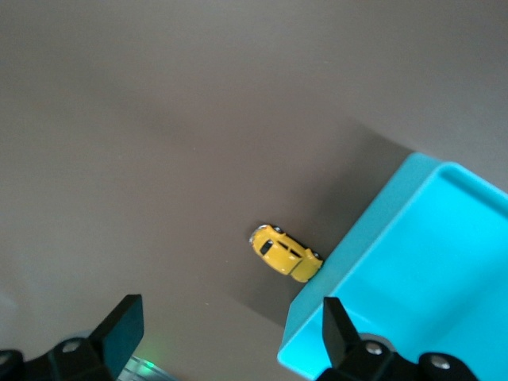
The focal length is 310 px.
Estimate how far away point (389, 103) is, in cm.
37.6
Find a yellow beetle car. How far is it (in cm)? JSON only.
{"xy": [284, 254], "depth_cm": 43.4}
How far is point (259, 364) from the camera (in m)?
0.536
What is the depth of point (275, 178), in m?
0.428
